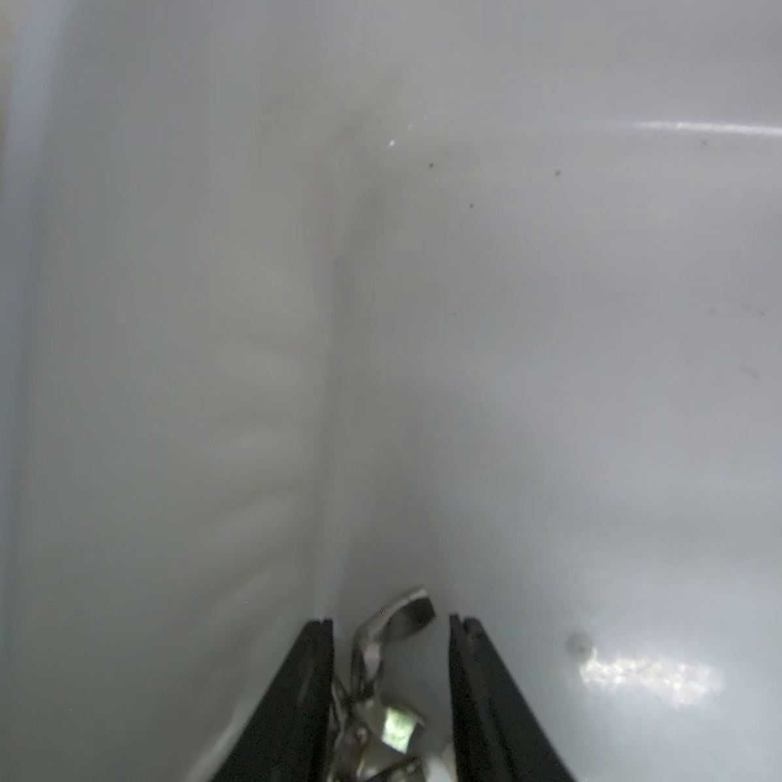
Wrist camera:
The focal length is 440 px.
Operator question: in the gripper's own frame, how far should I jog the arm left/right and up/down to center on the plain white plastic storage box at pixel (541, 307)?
You'd move 3.1 cm to the right and 5.9 cm up.

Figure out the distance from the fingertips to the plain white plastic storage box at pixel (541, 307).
Around 7.5 cm, I'd say.

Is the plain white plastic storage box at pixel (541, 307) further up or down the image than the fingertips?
In the image, the plain white plastic storage box at pixel (541, 307) appears further up.

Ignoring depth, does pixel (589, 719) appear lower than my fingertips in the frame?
Yes.

